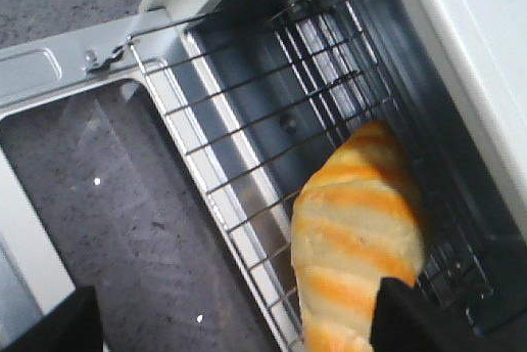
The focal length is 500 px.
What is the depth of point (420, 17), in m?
0.197
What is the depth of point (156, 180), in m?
0.326
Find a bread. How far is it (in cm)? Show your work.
Position in the image: (357, 224)
Edges: (294, 268), (426, 248)
Span in the image = √((426 − 294)² + (268 − 248)²) = 134 px
Physical span ≈ 6.8 cm
Depth = focal length × physical span ÷ span in the image = 500 × 6.8 ÷ 134 = 25.4 cm
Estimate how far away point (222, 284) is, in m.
0.335
